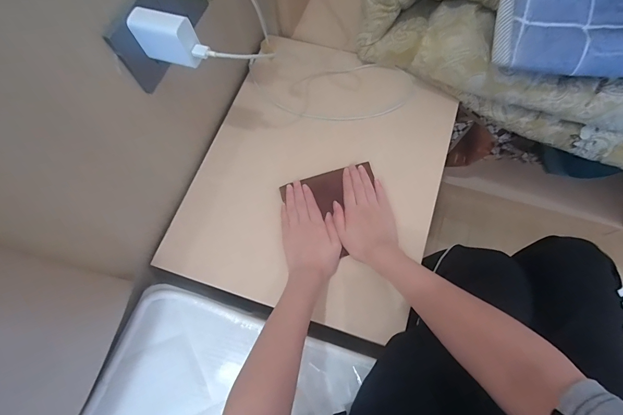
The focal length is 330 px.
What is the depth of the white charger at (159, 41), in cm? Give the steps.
Edges: (127, 26), (200, 42)
Physical span ≈ 8.7 cm
Span in the image = √((200 - 127)² + (42 - 26)²) = 75 px
Distance from the camera = focal length × physical span / span in the image = 330 × 8.7 / 75 = 38.3 cm
